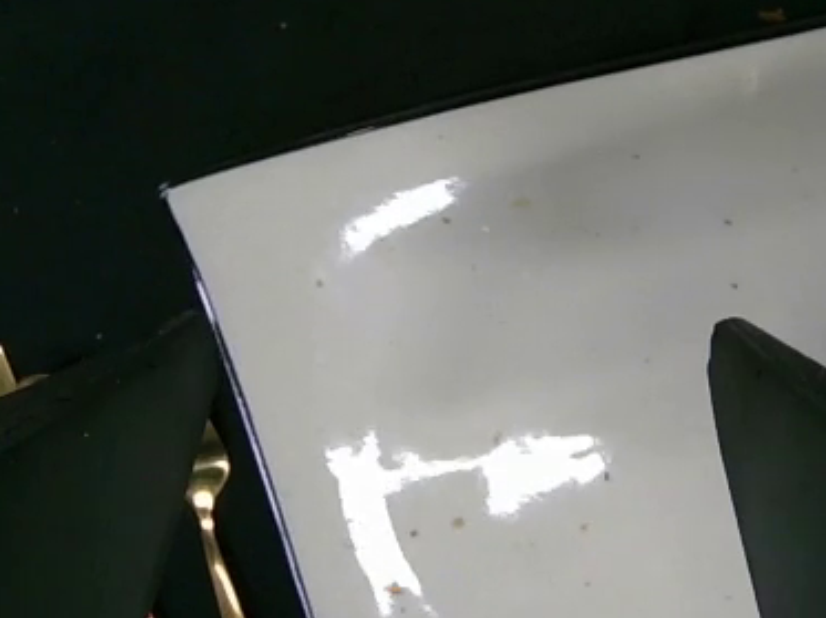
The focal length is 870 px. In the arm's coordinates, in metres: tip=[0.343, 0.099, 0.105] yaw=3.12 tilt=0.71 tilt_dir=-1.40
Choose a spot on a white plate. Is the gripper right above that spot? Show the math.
White plate: pixel (468, 300)
Going straight down, the gripper lands at: (517, 252)
Offset right in the picture ≈ -0.013 m
Offset up in the picture ≈ -0.013 m
Picture right, in the arm's axes = (cos(yaw), sin(yaw)) = (cos(3.12), sin(3.12)) = (-1.000, 0.022)
Picture up, in the arm's axes = (-sin(yaw), cos(yaw)) = (-0.022, -1.000)
Move = offset right × picture right + offset up × picture up = -0.013 × (-1.000, 0.022) + (-0.013) × (-0.022, -1.000) = (0.013, 0.013) m
Target = tip + move = (0.343, 0.099) + (0.013, 0.013) = (0.356, 0.112) m
Distance to move = √(0.013² + 0.013²) = 0.018 m
Lined up (within 0.02 m)? 0.018 < 0.02, so yes
